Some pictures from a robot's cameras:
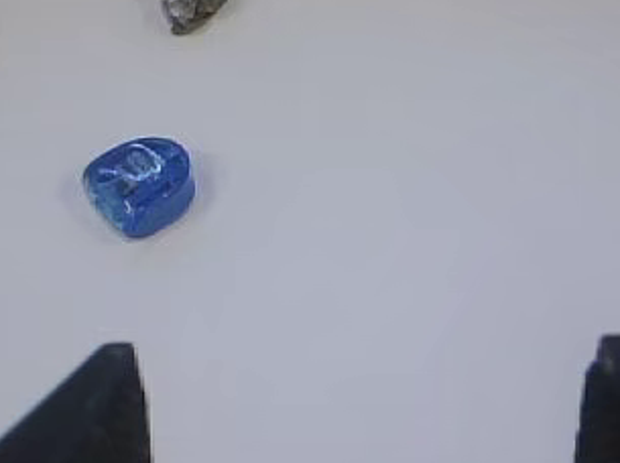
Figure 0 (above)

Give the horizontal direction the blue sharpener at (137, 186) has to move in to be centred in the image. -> right
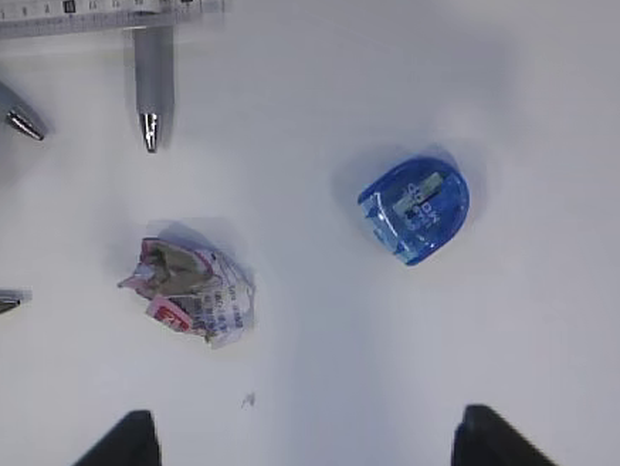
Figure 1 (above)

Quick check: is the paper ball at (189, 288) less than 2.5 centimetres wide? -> no
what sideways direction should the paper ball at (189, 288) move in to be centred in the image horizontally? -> right
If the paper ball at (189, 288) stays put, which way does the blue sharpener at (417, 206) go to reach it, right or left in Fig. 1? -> left
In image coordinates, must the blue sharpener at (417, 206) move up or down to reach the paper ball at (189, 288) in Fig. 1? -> down
